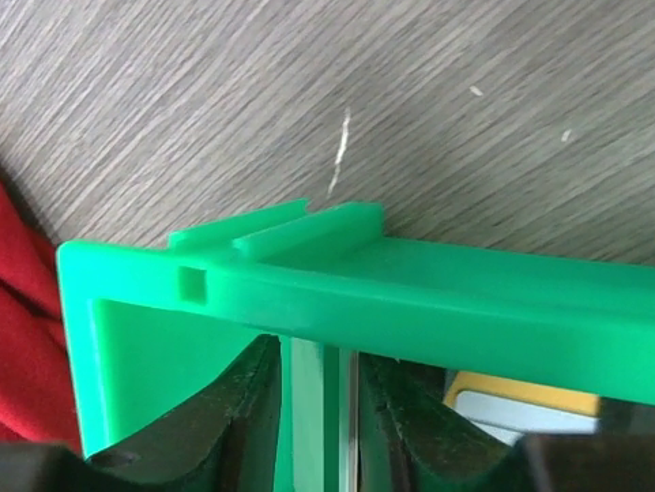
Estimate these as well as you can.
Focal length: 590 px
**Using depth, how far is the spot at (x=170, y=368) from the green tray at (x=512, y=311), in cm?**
8.2 cm

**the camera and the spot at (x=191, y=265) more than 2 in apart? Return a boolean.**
true

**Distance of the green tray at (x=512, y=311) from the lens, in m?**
0.078 m

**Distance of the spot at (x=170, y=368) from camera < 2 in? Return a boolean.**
false

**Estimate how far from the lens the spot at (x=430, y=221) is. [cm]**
16.2 cm

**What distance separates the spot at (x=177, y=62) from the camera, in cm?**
19.2 cm

